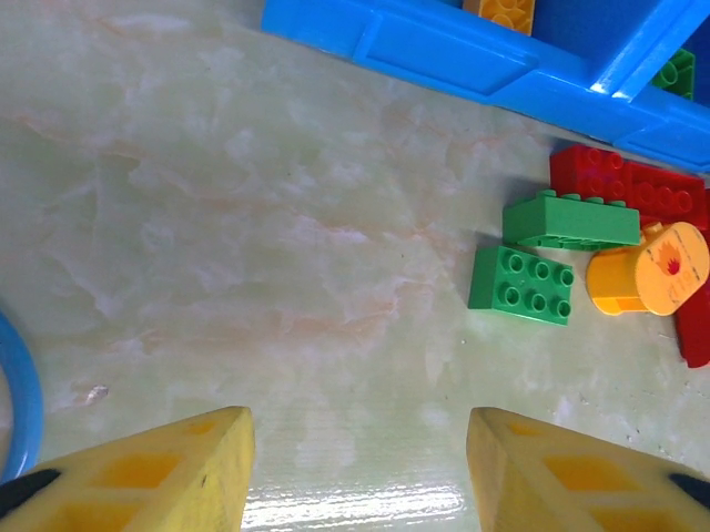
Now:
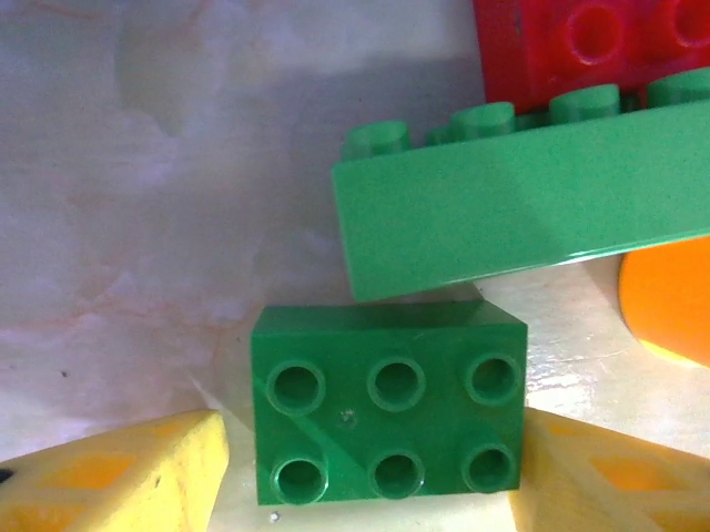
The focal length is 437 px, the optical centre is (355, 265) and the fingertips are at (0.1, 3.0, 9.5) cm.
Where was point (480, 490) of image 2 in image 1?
[562, 317]
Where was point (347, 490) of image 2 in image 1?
[524, 304]
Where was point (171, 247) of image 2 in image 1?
[449, 218]
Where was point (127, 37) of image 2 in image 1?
[451, 144]
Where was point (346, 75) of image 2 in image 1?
[512, 178]
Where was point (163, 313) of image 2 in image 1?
[442, 242]
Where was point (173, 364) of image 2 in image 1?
[441, 263]
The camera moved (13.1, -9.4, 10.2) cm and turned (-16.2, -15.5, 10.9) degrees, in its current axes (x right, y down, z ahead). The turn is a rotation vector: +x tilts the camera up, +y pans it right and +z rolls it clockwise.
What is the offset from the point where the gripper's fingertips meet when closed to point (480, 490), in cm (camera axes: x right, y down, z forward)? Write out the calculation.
Match in image 1: (562, 317)
Lens distortion: small
Without the rotation = (562, 317) rotated by (16.2, 15.5, -10.9) degrees = (735, 128)
Parallax in y = 128 - 490 = -362 px
Pixels from centre = 128 - 265 = -137 px
Depth = (focal length × move down - pixels from centre × move ahead) / parallax = (437 × (-9.4) - (-137) × 10.2) / (-362) = (-4107.8 - (-1397.4)) / (-362) = -2710.4 / (-362) = 7.5 cm
Right of the camera = (x - centre x) × depth / focal length = (480 - 355) × 7.5 / 437 = 2.1 cm
Down from the camera = (y - centre y) × depth / focal length = (490 - 265) × 7.5 / 437 = 3.9 cm
Offset = (right, down, depth) - fingertips = (2.1, 3.9, 7.5) - (0.1, 3.0, 9.5) = (2.0, 0.9, -2.0) cm
Is that point where the fingertips would close? maybe
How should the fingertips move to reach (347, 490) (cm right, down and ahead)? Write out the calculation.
Match in image 1: (524, 304)
Lens distortion: small
Without the rotation = (524, 304) rotated by (16.2, 15.5, -10.9) degrees = (680, 123)
Parallax in y = 123 - 490 = -367 px
Pixels from centre = 123 - 265 = -142 px
Depth = (focal length × move down - pixels from centre × move ahead) / parallax = (437 × (-9.4) - (-142) × 10.2) / (-367) = (-4107.8 - (-1448.4)) / (-367) = -2659.4 / (-367) = 7.2 cm
Right of the camera = (x - centre x) × depth / focal length = (347 - 355) × 7.2 / 437 = -0.1 cm
Down from the camera = (y - centre y) × depth / focal length = (490 - 265) × 7.2 / 437 = 3.7 cm
Offset = (right, down, depth) - fingertips = (-0.1, 3.7, 7.2) - (0.1, 3.0, 9.5) = (-0.2, 0.7, -2.3) cm
Is that point where the fingertips would close? yes
